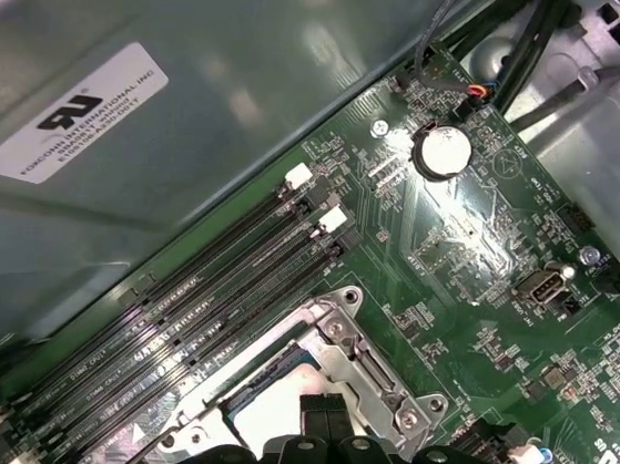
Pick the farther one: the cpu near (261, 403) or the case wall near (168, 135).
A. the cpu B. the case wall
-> A
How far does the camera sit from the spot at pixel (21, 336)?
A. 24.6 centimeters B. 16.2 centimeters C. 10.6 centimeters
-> B
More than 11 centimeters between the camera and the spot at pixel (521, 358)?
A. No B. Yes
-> B
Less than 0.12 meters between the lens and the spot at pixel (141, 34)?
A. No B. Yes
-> B
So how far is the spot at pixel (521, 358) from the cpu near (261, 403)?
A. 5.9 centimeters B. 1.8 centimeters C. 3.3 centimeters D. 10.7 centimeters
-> D
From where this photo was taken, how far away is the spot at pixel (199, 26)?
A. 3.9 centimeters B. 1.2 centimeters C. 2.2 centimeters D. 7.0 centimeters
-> D
